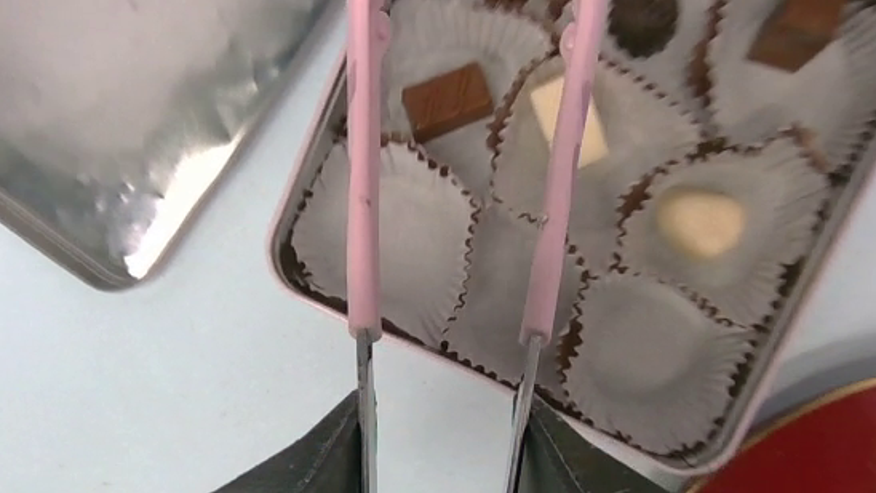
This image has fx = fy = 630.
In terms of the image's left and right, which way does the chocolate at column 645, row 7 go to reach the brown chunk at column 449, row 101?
Left.
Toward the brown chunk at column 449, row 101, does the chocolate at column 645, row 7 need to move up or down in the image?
Down.
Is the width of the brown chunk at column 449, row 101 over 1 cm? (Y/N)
Y.
